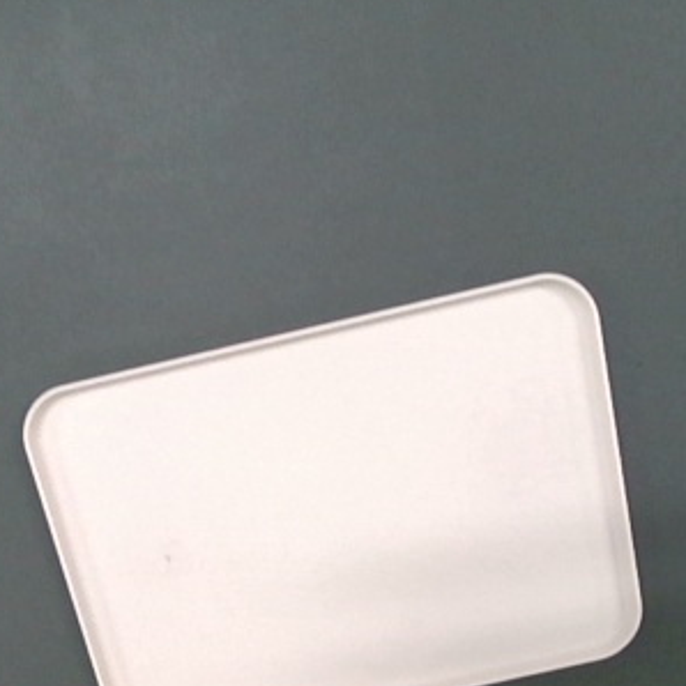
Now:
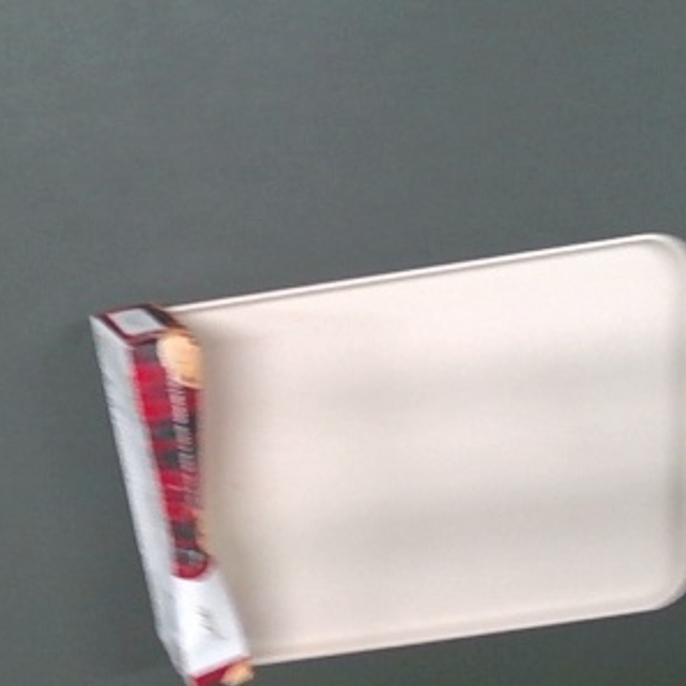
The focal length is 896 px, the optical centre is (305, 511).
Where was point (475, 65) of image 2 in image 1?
[355, 136]
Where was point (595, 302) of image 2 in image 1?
[501, 346]
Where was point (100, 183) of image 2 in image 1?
[17, 271]
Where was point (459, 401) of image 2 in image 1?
[380, 454]
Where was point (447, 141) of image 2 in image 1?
[338, 206]
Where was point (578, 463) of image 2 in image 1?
[509, 508]
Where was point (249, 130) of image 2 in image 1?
[152, 211]
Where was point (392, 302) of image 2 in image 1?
[303, 361]
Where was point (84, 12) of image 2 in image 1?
out of view
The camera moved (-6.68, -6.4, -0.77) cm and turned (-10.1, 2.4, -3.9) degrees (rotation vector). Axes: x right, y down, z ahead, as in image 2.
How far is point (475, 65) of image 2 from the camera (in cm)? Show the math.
Match in image 1: (355, 136)
Lens distortion: small
Without the rotation = (355, 136) rotated by (10.1, -2.4, 3.9) degrees = (354, -62)
Disparity in y = -62 - 65 = -127 px
Pixels from centre = -62 - 511 = -573 px
Depth = (focal length × move down - pixels from centre × move ahead) / disparity = (896 × (-6.4) - (-573) × (-0.77)) / (-127) = (-5734.4 - 441.21) / (-127) = -6175.61 / (-127) = 48.6 cm
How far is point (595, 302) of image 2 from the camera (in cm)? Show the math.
Match in image 1: (501, 346)
Lens distortion: small
Without the rotation = (501, 346) rotated by (10.1, -2.4, 3.9) degrees = (487, 191)
Disparity in y = 191 - 302 = -111 px
Pixels from centre = 191 - 511 = -320 px
Depth = (focal length × move down - pixels from centre × move ahead) / disparity = (896 × (-6.4) - (-320) × (-0.77)) / (-111) = (-5734.4 - 246.4) / (-111) = -5980.8 / (-111) = 53.9 cm
